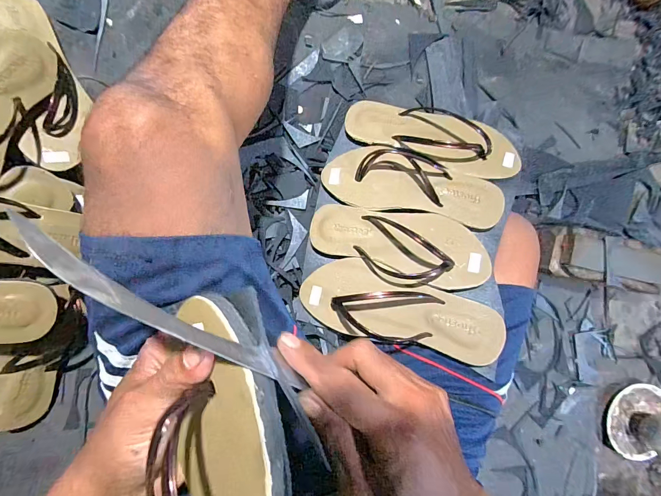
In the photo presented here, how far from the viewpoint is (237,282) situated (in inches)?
10.83

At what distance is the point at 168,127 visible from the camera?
9.05 inches

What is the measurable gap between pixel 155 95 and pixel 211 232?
10.2 cm

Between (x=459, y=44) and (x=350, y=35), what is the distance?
7.22 inches

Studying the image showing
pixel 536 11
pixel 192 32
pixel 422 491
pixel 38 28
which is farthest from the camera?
pixel 536 11

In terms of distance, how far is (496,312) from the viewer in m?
0.414

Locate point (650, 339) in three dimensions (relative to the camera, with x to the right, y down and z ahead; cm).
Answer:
(60.0, 17.2, 64.5)

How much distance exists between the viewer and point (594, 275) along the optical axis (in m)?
0.554

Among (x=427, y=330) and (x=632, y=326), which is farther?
(x=632, y=326)

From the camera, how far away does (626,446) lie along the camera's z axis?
0.636 metres

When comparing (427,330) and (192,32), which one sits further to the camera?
(427,330)

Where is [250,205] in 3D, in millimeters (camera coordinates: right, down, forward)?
(-117, -63, 504)

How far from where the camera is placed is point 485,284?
43.1 centimetres

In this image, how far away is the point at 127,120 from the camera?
0.712ft

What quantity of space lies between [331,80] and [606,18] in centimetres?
50.8

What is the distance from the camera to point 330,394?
18.8 centimetres

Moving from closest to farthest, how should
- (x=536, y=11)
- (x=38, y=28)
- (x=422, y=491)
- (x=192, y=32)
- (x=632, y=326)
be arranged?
(x=422, y=491), (x=192, y=32), (x=38, y=28), (x=536, y=11), (x=632, y=326)

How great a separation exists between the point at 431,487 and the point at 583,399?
59.6 cm

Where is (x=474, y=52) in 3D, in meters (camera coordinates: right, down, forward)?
(0.240, -0.324, 0.571)

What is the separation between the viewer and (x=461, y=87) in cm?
56.7

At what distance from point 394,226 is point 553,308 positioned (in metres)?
0.362

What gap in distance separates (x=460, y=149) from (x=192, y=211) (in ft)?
1.257
